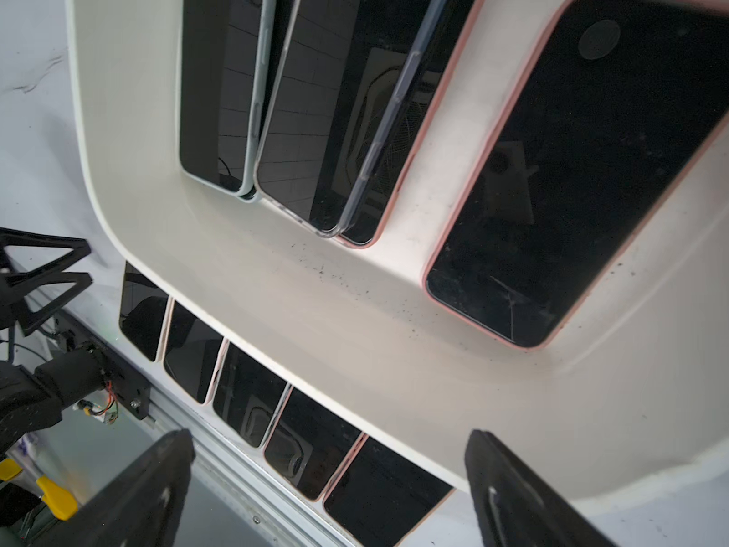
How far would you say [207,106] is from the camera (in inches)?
8.39

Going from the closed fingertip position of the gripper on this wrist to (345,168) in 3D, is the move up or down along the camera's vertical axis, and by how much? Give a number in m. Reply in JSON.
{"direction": "up", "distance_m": 0.110}

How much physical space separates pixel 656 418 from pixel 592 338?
2.11 inches

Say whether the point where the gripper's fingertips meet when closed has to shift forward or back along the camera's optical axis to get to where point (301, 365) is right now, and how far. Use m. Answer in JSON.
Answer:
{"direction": "forward", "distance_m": 0.088}

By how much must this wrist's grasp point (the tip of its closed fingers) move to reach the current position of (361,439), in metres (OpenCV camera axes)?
(0.006, 0.082, 0.170)

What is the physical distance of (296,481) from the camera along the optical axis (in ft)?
1.015

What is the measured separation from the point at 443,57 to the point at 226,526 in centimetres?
53.1

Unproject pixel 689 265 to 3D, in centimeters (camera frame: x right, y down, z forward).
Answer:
(15.0, -0.4, 16.2)

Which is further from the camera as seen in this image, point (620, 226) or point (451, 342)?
point (451, 342)

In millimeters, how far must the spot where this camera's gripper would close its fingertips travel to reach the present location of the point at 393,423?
84

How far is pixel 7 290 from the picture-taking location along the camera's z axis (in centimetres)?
24.1

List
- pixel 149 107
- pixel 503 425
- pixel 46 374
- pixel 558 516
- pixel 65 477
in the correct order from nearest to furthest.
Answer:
pixel 558 516
pixel 503 425
pixel 149 107
pixel 46 374
pixel 65 477

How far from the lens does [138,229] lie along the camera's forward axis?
0.212 m

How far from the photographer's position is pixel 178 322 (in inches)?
12.36

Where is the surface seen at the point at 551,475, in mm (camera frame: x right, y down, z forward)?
(85, 87, 152)

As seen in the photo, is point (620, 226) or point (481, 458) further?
point (620, 226)

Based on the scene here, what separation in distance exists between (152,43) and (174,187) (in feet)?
0.313

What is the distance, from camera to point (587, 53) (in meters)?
0.145

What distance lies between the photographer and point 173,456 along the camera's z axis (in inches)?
3.04

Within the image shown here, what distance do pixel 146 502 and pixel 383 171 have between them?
0.167m

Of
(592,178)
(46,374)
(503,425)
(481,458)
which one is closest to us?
(481,458)

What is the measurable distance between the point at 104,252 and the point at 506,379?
431 millimetres

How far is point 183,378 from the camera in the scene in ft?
1.101

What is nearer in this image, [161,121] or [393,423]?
[393,423]

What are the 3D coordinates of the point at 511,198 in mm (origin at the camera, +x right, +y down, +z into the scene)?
(75, -36, 168)

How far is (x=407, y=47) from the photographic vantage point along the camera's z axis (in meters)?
0.158

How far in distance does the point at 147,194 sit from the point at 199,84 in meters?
0.089
